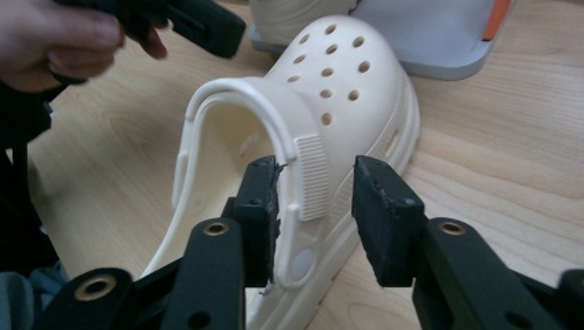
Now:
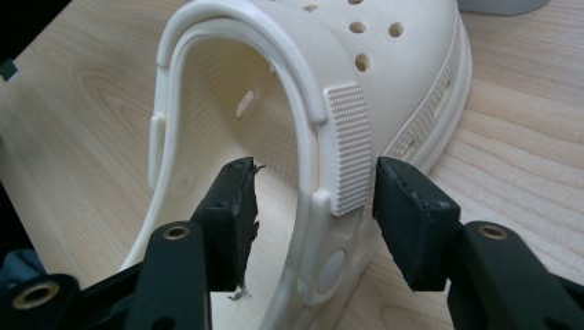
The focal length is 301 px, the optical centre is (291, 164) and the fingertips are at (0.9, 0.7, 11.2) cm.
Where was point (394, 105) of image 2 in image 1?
[350, 148]
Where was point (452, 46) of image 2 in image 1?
[397, 106]
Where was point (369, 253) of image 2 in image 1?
[338, 260]
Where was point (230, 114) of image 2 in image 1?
[235, 152]
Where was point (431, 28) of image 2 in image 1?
[379, 94]
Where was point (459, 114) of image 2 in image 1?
[409, 154]
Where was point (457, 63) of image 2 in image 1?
[404, 118]
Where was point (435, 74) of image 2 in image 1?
[383, 126]
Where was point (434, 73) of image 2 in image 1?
[382, 125]
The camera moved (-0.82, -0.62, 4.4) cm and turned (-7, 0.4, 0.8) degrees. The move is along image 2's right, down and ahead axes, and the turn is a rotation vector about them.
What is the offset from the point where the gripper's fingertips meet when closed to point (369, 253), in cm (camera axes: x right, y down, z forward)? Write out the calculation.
Same point in image 1: (338, 260)
Lens distortion: small
Without the rotation = (338, 260) rotated by (7, -0.4, -0.8) degrees = (335, 220)
Disparity in x = 335 - 369 = -34 px
Pixels from centre = 335 - 291 = 44 px
Depth = (focal length · move right - pixels from centre · move ahead) / disparity = (301 · (-0.82) - 44 · 4.4) / (-34) = (-246.82 - 193.6) / (-34) = -440.42 / (-34) = 13.0 cm
Right of the camera = (x - centre x) · depth / focal length = (369 - 291) · 13.0 / 301 = 3.4 cm
Down from the camera = (y - centre y) · depth / focal length = (253 - 164) · 13.0 / 301 = 3.8 cm
Offset = (right, down, depth) - fingertips = (3.4, 3.8, 13.0) - (0.9, 0.7, 11.2) = (2.5, 3.1, 1.8) cm
Would the fingertips close on that exact spot? no
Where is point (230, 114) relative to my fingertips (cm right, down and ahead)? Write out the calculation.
Same point in image 1: (235, 152)
Lens distortion: small
Without the rotation = (235, 152) rotated by (7, -0.4, -0.8) degrees = (232, 116)
Disparity in x = 232 - 230 = 2 px, too small to triangulate
Depth by eye ≈ 17.9 cm
Right of the camera = (x - centre x) · depth / focal length = (230 - 291) · 17.9 / 301 = -3.6 cm
Down from the camera = (y - centre y) · depth / focal length = (114 - 164) · 17.9 / 301 = -3.0 cm
Offset = (right, down, depth) - fingertips = (-3.6, -3.0, 17.9) - (0.9, 0.7, 11.2) = (-4.5, -3.7, 6.7) cm
Would the fingertips close on that exact spot? no
